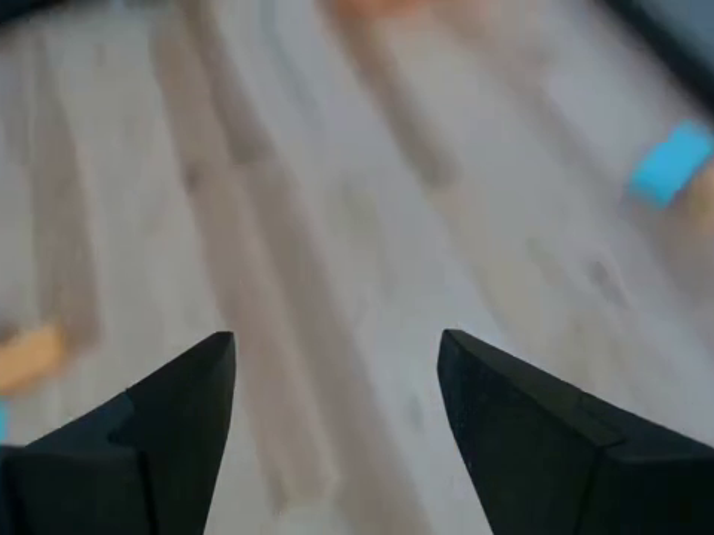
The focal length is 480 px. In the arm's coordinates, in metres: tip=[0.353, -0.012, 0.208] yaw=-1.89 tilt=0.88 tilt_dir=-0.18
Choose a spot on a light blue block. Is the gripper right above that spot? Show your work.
Light blue block: pixel (682, 155)
Spot straight below the gripper: (365, 471)
Offset right in the image ≈ 0.240 m
Offset up in the image ≈ 0.205 m
Image right, in the arm's axes = (cos(yaw), sin(yaw)) = (cos(-1.89), sin(-1.89)) = (-0.314, -0.949)
Image up, in the arm's axes = (-sin(yaw), cos(yaw)) = (0.949, -0.314)
Move = offset right · image right + offset up · image up = 0.240 · (-0.314, -0.949) + 0.205 · (0.949, -0.314) = (0.119, -0.292) m
Goal = tip + move = (0.353, -0.012) + (0.119, -0.292) = (0.472, -0.304) m
Length of the move = √(0.119² + (-0.292)²) = 0.315 m
Lined up (within 0.02 m)? 0.315 ≥ 0.02, so no
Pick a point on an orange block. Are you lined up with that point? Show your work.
Orange block: pixel (24, 358)
Spot straight below the gripper: (365, 471)
Offset right in the image ≈ -0.233 m
Offset up in the image ≈ 0.073 m
Image right, in the arm's axes = (cos(yaw), sin(yaw)) = (cos(-1.89), sin(-1.89)) = (-0.314, -0.949)
Image up, in the arm's axes = (-sin(yaw), cos(yaw)) = (0.949, -0.314)
Move = offset right · image right + offset up · image up = -0.233 · (-0.314, -0.949) + 0.073 · (0.949, -0.314) = (0.142, 0.198) m
Goal = tip + move = (0.353, -0.012) + (0.142, 0.198) = (0.495, 0.186) m
Length of the move = √(0.142² + 0.198²) = 0.244 m
Lined up (within 0.02 m)? 0.244 ≥ 0.02, so no
